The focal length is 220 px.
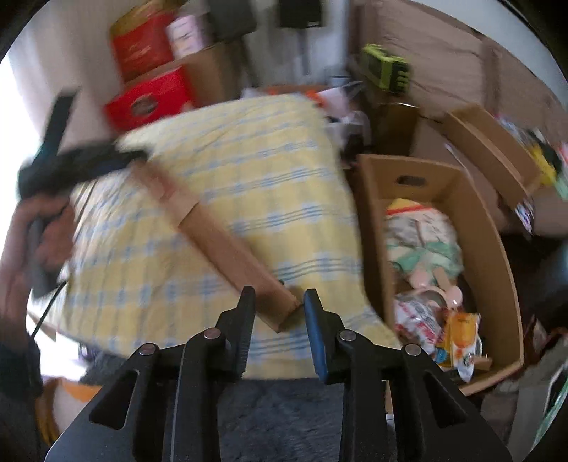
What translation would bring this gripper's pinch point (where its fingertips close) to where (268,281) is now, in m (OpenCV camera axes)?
(-0.007, -0.009, 0.001)

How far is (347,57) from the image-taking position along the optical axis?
0.708 metres

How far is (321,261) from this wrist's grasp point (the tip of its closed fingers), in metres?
0.039

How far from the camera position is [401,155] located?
39.7 cm

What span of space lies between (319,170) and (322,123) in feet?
0.381

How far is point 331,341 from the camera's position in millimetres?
75

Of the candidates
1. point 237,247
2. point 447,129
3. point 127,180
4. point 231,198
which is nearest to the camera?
point 237,247

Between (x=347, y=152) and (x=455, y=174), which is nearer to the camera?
(x=455, y=174)

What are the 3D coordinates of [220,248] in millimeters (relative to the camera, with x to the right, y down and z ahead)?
(-39, 8, 145)

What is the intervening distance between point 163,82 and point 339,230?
26.79 inches

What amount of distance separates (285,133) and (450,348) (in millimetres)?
333

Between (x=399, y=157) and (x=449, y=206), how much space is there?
171 millimetres

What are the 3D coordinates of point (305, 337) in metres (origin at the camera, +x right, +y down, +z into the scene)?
(0.016, 0.061, 0.121)

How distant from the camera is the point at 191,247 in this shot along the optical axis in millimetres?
167

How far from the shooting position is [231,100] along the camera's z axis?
70.0cm

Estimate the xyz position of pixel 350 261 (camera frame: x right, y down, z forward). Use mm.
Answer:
(55, 20, 161)

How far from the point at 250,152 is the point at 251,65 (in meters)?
0.753

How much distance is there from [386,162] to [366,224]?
13.4 cm

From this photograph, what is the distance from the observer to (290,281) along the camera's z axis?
0.143 m

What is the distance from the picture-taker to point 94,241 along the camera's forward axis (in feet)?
0.625

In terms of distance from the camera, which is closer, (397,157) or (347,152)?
(397,157)

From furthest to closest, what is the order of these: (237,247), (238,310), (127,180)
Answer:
(127,180) → (237,247) → (238,310)

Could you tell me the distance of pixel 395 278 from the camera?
1.037ft

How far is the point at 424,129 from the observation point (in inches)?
20.59

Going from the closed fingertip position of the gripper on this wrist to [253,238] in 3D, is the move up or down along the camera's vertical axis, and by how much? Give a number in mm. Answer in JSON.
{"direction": "up", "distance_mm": 34}

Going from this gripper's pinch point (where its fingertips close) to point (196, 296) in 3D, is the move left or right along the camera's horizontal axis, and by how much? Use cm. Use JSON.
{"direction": "left", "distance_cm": 5.9}

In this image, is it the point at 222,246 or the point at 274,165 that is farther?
the point at 274,165
